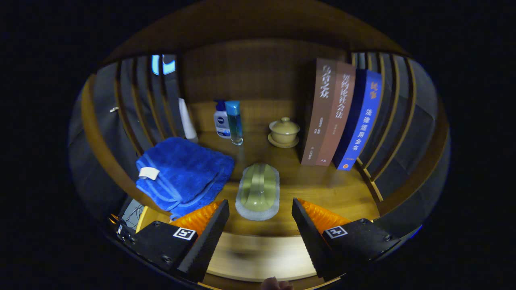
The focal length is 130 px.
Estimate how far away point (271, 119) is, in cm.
39.7
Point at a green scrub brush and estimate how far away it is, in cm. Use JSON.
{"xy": [258, 192], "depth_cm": 18.3}
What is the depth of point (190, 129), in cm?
35.6
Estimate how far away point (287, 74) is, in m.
0.296
